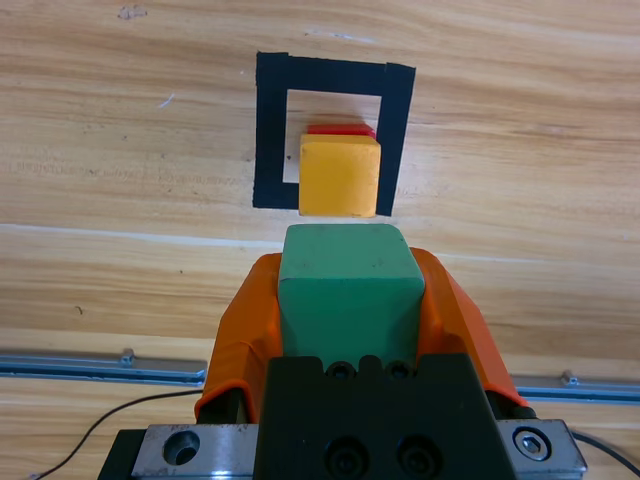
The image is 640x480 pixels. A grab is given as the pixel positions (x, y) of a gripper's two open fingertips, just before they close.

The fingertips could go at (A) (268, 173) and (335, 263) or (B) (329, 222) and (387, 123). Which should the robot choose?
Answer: B

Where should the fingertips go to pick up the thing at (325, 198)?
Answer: [[280, 168], [387, 169]]

